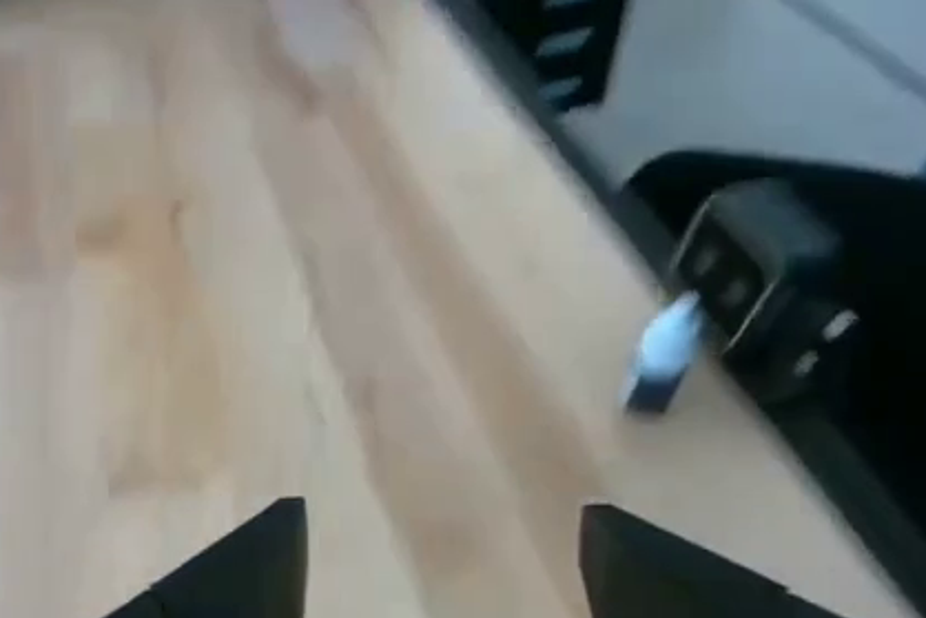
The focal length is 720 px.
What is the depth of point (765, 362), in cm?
25.6
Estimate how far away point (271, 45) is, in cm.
42.5
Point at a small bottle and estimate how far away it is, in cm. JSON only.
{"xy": [667, 351], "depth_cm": 23.7}
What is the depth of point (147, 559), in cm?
23.2
